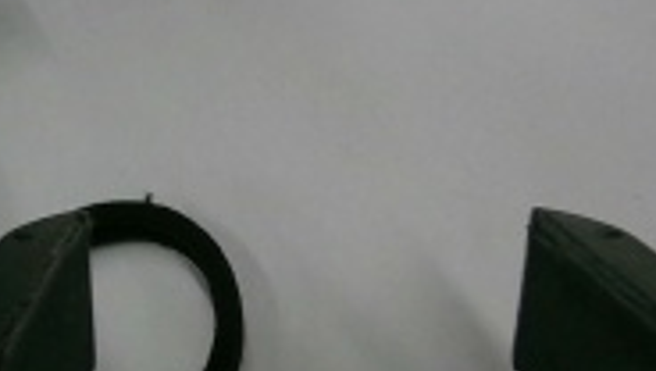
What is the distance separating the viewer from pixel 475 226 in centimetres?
14.0

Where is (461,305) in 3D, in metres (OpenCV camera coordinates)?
(0.022, 0.020, 0.132)

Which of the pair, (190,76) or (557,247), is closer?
(557,247)

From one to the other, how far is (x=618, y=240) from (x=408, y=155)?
0.204 ft

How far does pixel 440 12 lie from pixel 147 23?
64 millimetres

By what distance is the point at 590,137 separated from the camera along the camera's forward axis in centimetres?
14.8

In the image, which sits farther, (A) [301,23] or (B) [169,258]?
(A) [301,23]

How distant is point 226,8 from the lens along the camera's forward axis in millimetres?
172

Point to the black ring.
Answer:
(190, 322)

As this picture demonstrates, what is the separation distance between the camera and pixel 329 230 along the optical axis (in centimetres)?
14.1

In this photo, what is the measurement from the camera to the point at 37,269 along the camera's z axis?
0.079m

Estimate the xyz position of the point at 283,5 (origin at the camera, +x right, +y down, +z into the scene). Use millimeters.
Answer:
(-10, -39, 171)

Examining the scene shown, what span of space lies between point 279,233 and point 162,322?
1.05 inches

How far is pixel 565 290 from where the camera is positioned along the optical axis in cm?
8.9

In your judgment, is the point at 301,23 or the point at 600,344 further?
the point at 301,23

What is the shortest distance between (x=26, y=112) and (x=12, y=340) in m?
0.106

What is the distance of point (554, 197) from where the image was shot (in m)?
0.142

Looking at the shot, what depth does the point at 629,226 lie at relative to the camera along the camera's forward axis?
0.452 feet
